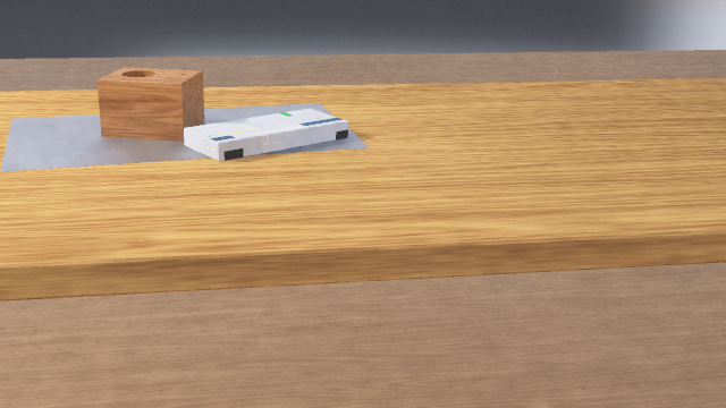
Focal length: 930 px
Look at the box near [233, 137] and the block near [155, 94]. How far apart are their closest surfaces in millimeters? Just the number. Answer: 17
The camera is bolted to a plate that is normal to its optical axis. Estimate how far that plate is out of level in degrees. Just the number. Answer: 71
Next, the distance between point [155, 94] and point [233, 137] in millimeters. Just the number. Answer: 113
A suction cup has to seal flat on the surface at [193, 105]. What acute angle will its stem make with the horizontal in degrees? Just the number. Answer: 0
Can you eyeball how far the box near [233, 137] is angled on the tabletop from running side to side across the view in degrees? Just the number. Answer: 38
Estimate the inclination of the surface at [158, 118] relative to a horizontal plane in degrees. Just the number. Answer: 90
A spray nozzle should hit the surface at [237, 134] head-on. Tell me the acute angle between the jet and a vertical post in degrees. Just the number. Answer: 2
